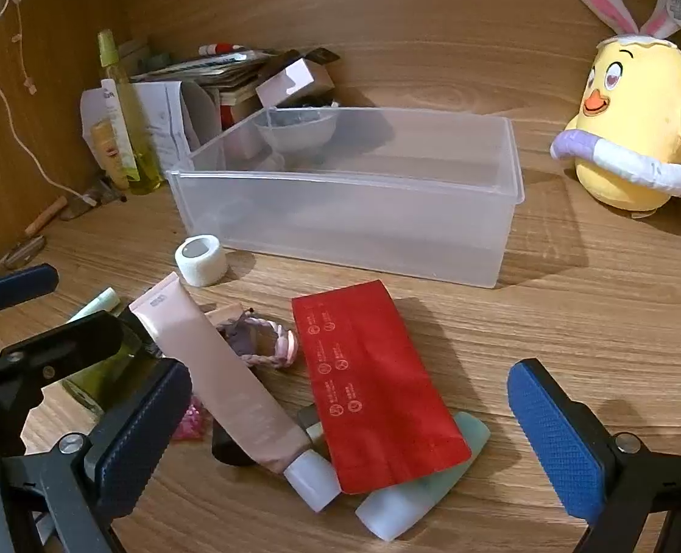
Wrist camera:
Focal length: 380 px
The camera's distance to the pink tube at (226, 377) comes out to 168mm.
From where the picture was taken, the yellow bunny-eared plush at (642, 128) is about 218mm away.
The distance between the lens and the white tape roll at (200, 260) is 266mm.
Looking at the pale teal tube at (415, 493) and the red pouch at (374, 389), the one further back is the red pouch.
Looking through the camera, the spot at pixel (176, 343) is about 173mm away.
Straight-line distance, the pink tube at (226, 377) to the pale teal tube at (415, 493): 100mm.
